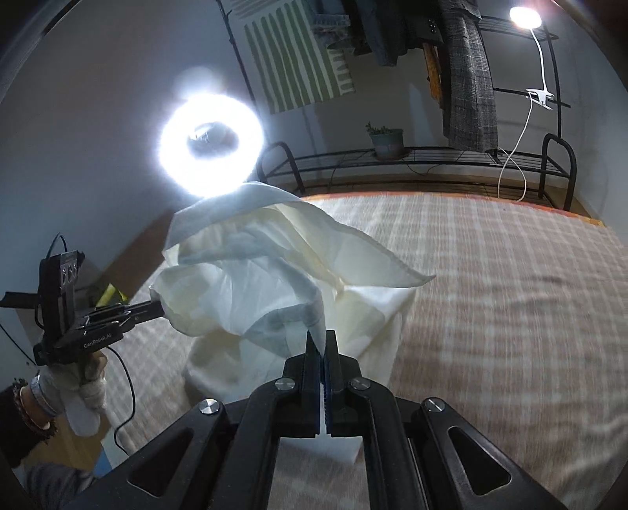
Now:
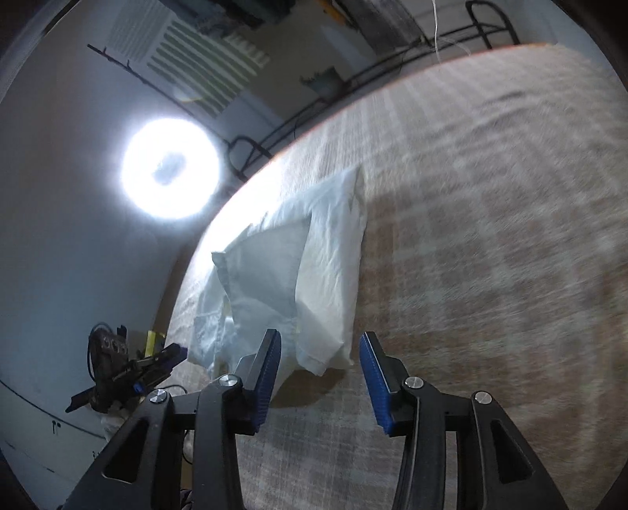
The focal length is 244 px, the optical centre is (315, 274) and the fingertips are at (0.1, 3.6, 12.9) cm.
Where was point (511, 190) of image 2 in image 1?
[515, 375]
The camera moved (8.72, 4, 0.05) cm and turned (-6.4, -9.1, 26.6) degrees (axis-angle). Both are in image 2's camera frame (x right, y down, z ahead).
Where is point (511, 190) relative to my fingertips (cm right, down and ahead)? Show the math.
In image 1: (515, 375)
Lens distortion: too large to triangulate
Estimated depth ≈ 12.6 cm
Right of the camera ≈ 14.2 cm
Down from the camera ≈ -6.1 cm
From the fingertips = (right, down, depth) - fingertips = (14.2, -6.1, 12.6) - (0.1, 3.6, 12.9) = (14.1, -9.7, -0.3) cm
Would the fingertips close on that exact spot? no
